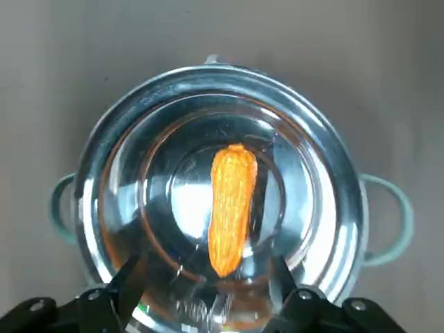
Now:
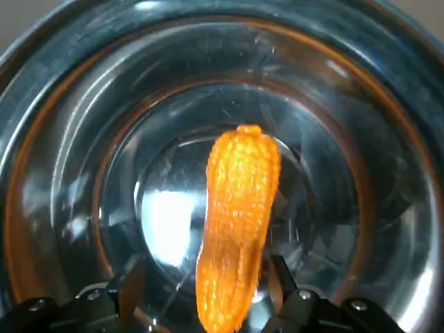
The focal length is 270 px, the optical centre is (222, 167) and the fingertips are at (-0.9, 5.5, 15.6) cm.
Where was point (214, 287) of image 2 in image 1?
[218, 244]
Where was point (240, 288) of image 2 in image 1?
[234, 243]
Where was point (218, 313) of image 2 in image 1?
[221, 259]
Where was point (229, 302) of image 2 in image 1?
[228, 251]
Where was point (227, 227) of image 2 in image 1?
[224, 209]
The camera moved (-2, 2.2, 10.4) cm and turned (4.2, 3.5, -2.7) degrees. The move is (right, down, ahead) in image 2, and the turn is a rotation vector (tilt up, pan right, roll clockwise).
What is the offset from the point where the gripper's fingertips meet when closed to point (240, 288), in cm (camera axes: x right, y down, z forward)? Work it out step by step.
In image 1: (234, 243)
Lens distortion: small
Corrected for the turn = (234, 243) rotated by (-4.2, -3.5, 2.7) degrees = (213, 265)
Disparity in x = 213 − 240 = -27 px
Pixels from centre = 213 − 222 = -9 px
Depth = (focal length × move right − pixels from centre × move ahead) / disparity = (270 × (-2) − (-9) × 10.4) / (-27) = (-540 − (-93.6)) / (-27) = -446.4 / (-27) = 16.5 cm
Right of the camera = (x − centre x) × depth / focal length = (240 − 222) × 16.5 / 270 = 1.1 cm
Down from the camera = (y − centre y) × depth / focal length = (288 − 167) × 16.5 / 270 = 7.4 cm
Offset = (right, down, depth) − fingertips = (1.1, 7.4, 16.5) − (-0.9, 5.5, 15.6) = (2.0, 1.9, 0.9) cm
If I closed now, would that point be between the fingertips? no
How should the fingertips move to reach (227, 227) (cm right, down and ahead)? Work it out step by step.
In image 1: (224, 209)
Lens distortion: small
Corrected for the turn = (224, 209) rotated by (-4.2, -3.5, 2.7) degrees = (205, 229)
Disparity in x = 205 − 227 = -22 px
Pixels from centre = 205 − 222 = -17 px
Depth = (focal length × move right − pixels from centre × move ahead) / disparity = (270 × (-2) − (-17) × 10.4) / (-22) = (-540 − (-176.8)) / (-22) = -363.2 / (-22) = 16.5 cm
Right of the camera = (x − centre x) × depth / focal length = (227 − 222) × 16.5 / 270 = 0.3 cm
Down from the camera = (y − centre y) × depth / focal length = (227 − 167) × 16.5 / 270 = 3.7 cm
Offset = (right, down, depth) − fingertips = (0.3, 3.7, 16.5) − (-0.9, 5.5, 15.6) = (1.2, -1.8, 0.9) cm
If I closed now, would that point be between the fingertips? maybe
